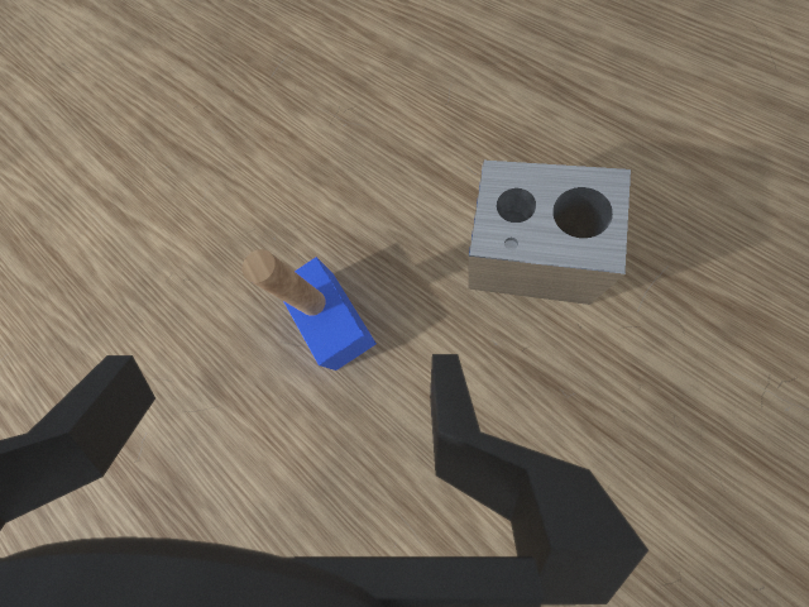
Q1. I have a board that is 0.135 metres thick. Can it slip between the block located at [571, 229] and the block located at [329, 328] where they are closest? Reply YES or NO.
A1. NO.

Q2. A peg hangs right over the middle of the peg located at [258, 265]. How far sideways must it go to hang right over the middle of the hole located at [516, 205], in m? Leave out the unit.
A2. 0.128

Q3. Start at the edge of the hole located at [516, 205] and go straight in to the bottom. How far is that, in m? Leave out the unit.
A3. 0.026

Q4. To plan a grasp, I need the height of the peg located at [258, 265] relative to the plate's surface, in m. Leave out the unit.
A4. 0.065

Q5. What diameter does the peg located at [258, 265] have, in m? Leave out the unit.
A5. 0.016

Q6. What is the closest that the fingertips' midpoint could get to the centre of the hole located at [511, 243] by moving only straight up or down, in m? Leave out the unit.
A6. 0.103

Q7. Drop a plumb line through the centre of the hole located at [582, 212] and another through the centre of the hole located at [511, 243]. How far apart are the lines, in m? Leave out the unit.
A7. 0.040

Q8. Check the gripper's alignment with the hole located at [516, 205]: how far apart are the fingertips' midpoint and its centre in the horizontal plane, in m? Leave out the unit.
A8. 0.123

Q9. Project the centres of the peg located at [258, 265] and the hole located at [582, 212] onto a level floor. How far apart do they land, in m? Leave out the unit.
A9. 0.158

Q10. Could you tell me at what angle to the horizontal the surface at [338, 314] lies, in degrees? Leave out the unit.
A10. 0

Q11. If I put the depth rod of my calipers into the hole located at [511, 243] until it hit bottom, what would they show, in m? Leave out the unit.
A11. 0.003

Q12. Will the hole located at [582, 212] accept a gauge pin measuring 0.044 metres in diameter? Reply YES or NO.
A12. NO.

